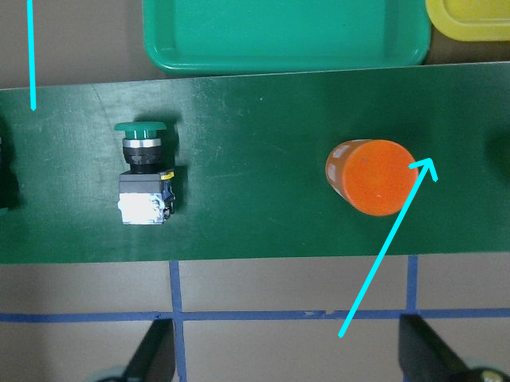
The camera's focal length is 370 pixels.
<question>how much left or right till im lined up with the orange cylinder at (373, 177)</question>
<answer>From here, 6 centimetres right.</answer>
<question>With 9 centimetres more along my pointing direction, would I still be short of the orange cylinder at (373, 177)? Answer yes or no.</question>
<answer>No.</answer>
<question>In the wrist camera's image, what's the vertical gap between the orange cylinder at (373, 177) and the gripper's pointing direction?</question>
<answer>Should be 6 centimetres up.</answer>
